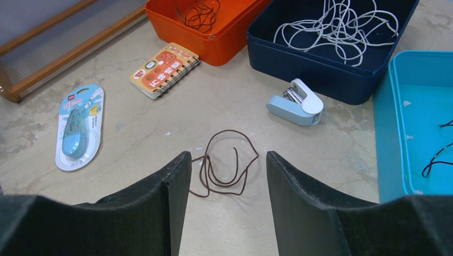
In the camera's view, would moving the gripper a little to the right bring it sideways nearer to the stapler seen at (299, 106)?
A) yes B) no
A

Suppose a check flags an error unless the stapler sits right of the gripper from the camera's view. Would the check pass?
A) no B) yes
B

